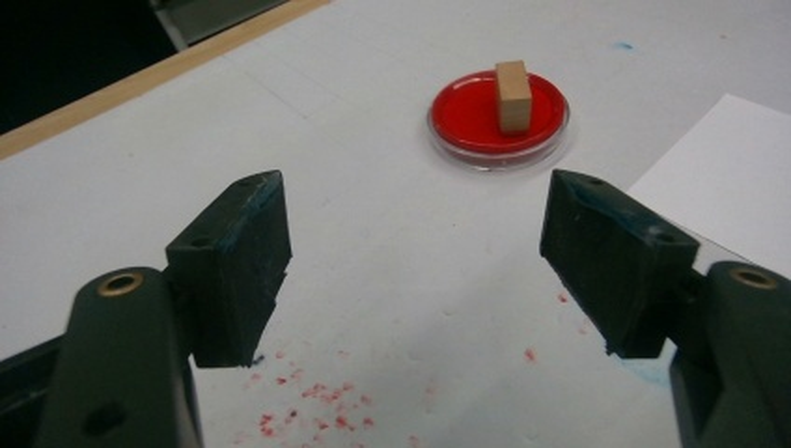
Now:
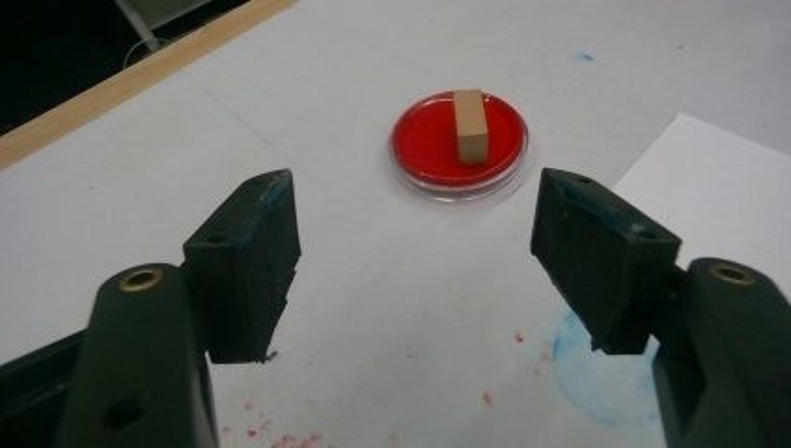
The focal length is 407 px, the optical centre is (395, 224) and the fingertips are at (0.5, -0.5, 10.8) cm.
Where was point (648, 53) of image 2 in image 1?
[689, 42]
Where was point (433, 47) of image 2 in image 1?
[472, 34]
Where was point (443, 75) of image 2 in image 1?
[481, 59]
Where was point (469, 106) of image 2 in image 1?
[513, 75]
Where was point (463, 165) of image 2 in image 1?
[504, 134]
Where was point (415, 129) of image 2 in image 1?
[454, 103]
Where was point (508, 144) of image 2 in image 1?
[549, 118]
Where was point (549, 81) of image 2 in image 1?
[589, 65]
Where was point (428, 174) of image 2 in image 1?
[468, 142]
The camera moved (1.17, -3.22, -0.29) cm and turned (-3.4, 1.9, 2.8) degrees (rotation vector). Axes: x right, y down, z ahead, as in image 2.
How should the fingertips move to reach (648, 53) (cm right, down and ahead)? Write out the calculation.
Same point in image 1: (689, 42)
Lens distortion: small
Corrected for the turn = (689, 42) rotated by (3.4, -1.9, -2.8) degrees = (667, 3)
Disparity in y = 3 - 53 = -50 px
Pixels from centre = 3 - 224 = -221 px
Depth = (focal length × move down - pixels from centre × move ahead) / disparity = (407 × (-3.22) - (-221) × (-0.29)) / (-50) = (-1310.54 - 64.09) / (-50) = -1374.63 / (-50) = 27.5 cm
Right of the camera ≈ 17.3 cm
Down from the camera ≈ -11.7 cm
Offset = (right, down, depth) - fingertips = (17.3, -11.7, 27.5) - (0.5, -0.5, 10.8) = (16.8, -11.2, 16.7) cm
Between the fingers? no
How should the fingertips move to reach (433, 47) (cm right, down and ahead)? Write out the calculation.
Same point in image 1: (472, 34)
Lens distortion: small
Corrected for the turn = (472, 34) rotated by (3.4, -1.9, -2.8) degrees = (450, 2)
Disparity in y = 2 - 47 = -45 px
Pixels from centre = 2 - 224 = -222 px
Depth = (focal length × move down - pixels from centre × move ahead) / disparity = (407 × (-3.22) - (-222) × (-0.29)) / (-45) = (-1310.54 - 64.38) / (-45) = -1374.92 / (-45) = 30.6 cm
Right of the camera = (x - centre x) × depth / focal length = (433 - 395) × 30.6 / 407 = 2.9 cm
Down from the camera = (y - centre y) × depth / focal length = (47 - 224) × 30.6 / 407 = -13.3 cm
Offset = (right, down, depth) - fingertips = (2.9, -13.3, 30.6) - (0.5, -0.5, 10.8) = (2.4, -12.8, 19.8) cm
Between the fingers? no
